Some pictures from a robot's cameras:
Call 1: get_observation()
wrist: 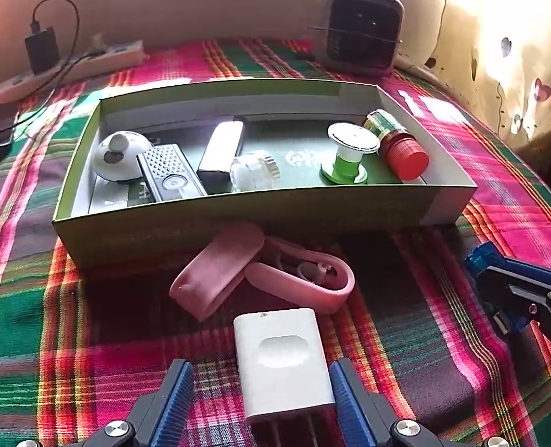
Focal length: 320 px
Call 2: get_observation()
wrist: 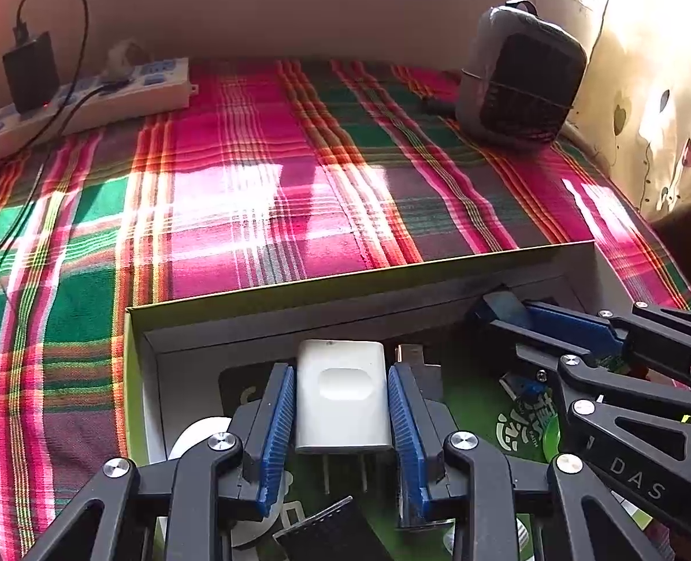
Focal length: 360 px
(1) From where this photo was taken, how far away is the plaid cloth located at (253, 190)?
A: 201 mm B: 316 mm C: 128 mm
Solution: A
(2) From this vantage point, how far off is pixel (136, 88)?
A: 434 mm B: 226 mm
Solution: B
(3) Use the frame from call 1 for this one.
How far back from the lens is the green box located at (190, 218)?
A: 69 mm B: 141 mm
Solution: B
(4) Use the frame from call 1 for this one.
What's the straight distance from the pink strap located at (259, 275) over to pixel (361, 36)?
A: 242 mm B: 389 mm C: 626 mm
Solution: B
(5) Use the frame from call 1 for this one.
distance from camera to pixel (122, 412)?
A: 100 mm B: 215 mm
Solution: A
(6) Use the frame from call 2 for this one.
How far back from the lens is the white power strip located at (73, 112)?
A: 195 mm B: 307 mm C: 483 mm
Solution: A
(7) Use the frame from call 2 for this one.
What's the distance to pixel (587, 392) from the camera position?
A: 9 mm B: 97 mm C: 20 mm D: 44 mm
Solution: B
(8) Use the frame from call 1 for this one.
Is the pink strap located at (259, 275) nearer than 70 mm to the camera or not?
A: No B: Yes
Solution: A
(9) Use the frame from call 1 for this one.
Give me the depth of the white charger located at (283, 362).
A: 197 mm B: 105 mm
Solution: B
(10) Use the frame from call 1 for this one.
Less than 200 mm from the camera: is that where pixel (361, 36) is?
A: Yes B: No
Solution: B
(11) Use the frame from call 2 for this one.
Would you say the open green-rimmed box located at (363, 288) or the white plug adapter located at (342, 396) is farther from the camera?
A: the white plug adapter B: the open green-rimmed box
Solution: B
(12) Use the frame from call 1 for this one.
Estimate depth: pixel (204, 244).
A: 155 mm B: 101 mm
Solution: A
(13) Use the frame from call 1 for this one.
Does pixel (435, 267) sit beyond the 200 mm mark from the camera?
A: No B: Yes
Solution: A
